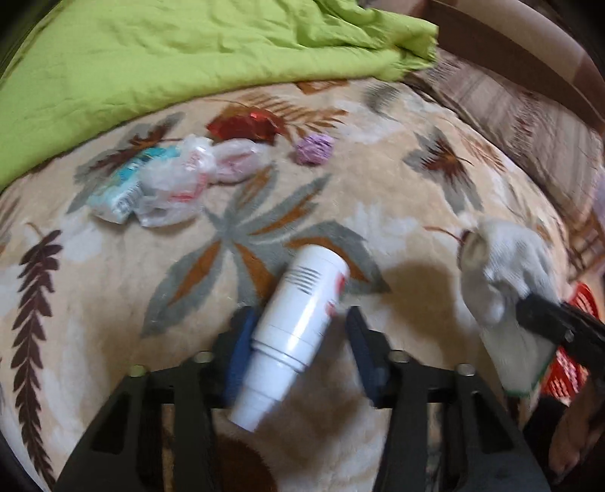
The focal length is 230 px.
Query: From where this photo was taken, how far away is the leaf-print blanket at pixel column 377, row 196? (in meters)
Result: 0.185 m.
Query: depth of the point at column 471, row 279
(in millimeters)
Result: 92 mm.
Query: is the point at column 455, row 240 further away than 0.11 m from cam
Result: Yes.
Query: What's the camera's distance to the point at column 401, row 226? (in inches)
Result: 6.8 in.
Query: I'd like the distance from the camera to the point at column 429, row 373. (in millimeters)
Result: 66 mm.
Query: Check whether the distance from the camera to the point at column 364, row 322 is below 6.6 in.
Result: Yes.
